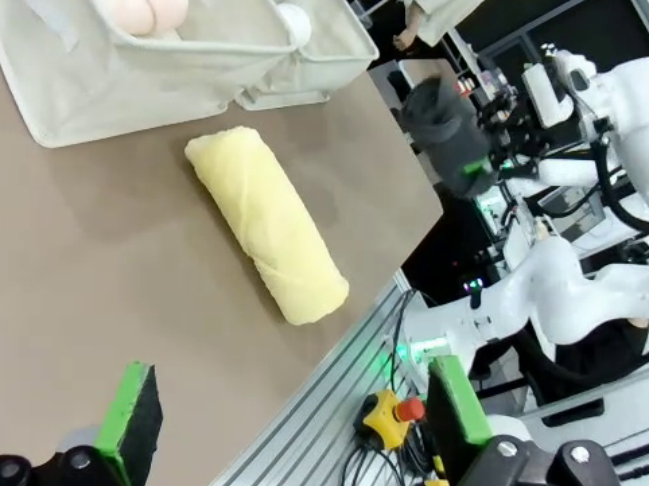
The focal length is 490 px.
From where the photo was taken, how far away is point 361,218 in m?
0.774

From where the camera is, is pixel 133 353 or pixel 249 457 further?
pixel 249 457

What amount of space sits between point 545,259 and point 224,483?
0.697 metres

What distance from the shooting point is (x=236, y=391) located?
43.2 centimetres

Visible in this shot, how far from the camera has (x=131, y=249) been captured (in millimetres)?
401

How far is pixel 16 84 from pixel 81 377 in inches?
10.02

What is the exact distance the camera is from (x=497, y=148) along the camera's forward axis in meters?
0.639

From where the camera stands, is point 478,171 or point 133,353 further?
point 478,171

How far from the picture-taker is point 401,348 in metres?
0.996

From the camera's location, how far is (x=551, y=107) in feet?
1.752

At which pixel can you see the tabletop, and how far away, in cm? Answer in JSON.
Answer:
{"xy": [20, 256], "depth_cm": 31.3}

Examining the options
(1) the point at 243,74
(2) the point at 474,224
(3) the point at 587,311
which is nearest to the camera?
(1) the point at 243,74

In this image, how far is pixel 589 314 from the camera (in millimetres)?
801

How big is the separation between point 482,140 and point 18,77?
538mm

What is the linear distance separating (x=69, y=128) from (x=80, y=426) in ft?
0.795

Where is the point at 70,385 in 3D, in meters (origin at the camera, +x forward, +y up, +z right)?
(0.308, -0.104, -0.180)

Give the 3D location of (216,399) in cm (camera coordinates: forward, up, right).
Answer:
(41.1, -13.9, -9.4)

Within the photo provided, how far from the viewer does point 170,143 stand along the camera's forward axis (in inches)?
19.43
